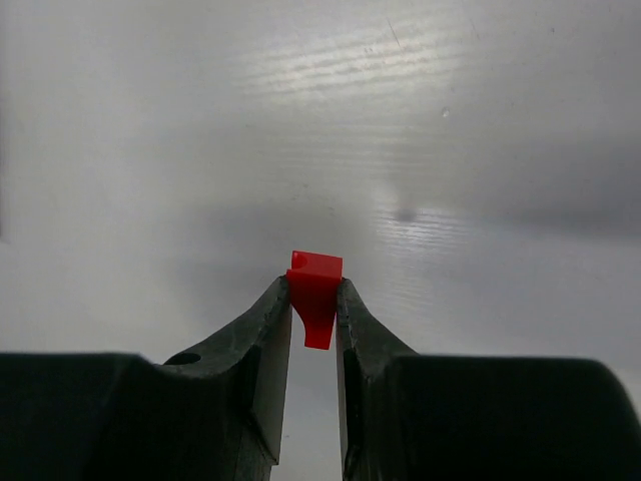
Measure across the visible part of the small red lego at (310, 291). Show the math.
True size ≈ 3.0 cm
Opposite edges: (305, 329), (317, 253)
Size in pixels = √((317 − 305)² + (329 − 253)²) = 77 px
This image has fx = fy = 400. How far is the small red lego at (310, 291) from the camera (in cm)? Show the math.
Distance from the camera = focal length × true size ÷ size in pixels = 400 × 3.0 ÷ 77 = 15.6 cm
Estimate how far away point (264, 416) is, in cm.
9.1
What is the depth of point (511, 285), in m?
0.186
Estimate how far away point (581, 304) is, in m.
0.175
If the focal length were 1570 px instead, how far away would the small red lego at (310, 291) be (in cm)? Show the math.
Distance from the camera = focal length × true size ÷ size in pixels = 1570 × 3.0 ÷ 77 = 61.2 cm
